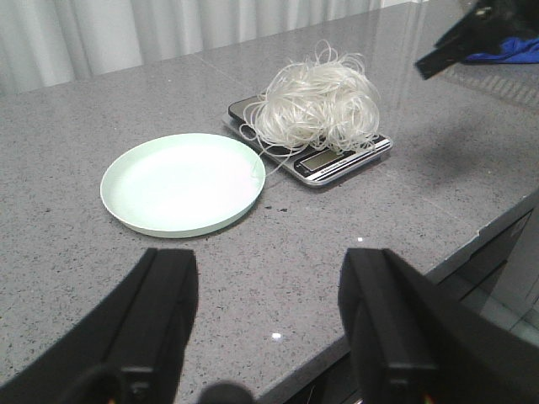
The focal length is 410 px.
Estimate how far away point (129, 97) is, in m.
0.68
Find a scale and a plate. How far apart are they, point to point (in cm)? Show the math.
Scale: pixel (317, 167), depth ≈ 48.3 cm
Plate: pixel (186, 184), depth ≈ 48.1 cm
Gap in the image plane ≈ 15.4 cm
Depth gap = 48.3 − 48.1 = 0.2 cm
Straight-line distance = √(gap in the image plane² + depth gap²) = √(15.4² + 0.2²) = 15.4 cm
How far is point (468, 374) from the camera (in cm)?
6.8
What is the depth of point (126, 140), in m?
0.57
